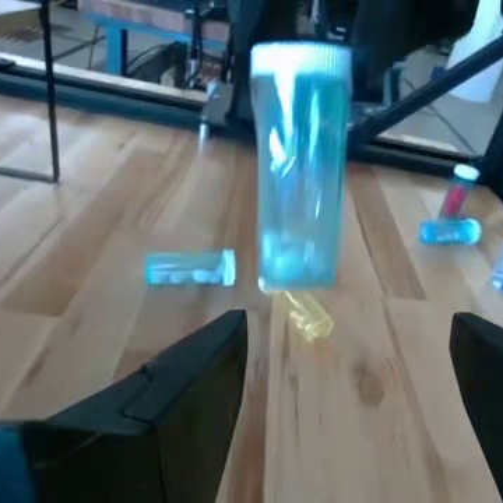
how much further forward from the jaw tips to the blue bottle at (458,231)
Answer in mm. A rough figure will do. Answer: ~363mm.
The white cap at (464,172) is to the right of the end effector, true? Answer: Yes.
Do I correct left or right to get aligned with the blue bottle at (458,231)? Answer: Right.
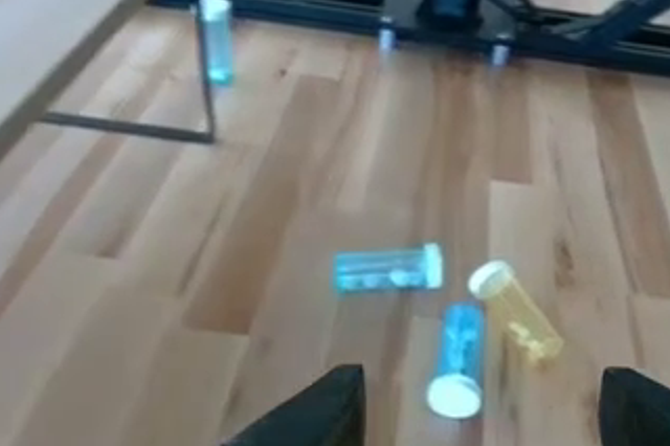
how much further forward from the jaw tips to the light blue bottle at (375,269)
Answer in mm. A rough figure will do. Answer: ~286mm.
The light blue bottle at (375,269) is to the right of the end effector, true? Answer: No.
